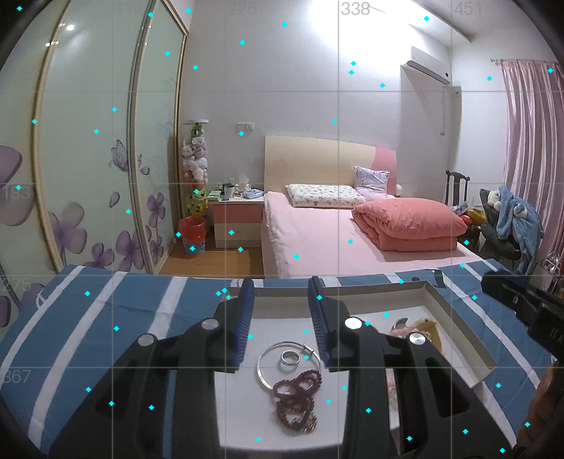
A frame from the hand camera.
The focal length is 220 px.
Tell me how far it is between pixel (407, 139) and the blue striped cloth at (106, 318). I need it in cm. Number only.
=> 286
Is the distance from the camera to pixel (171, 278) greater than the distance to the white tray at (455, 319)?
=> yes
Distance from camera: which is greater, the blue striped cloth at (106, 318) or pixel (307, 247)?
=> pixel (307, 247)
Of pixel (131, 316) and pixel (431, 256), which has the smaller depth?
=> pixel (131, 316)
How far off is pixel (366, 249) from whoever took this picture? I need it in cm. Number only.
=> 115
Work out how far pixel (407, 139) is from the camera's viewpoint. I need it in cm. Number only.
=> 212
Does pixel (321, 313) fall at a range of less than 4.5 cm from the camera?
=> no
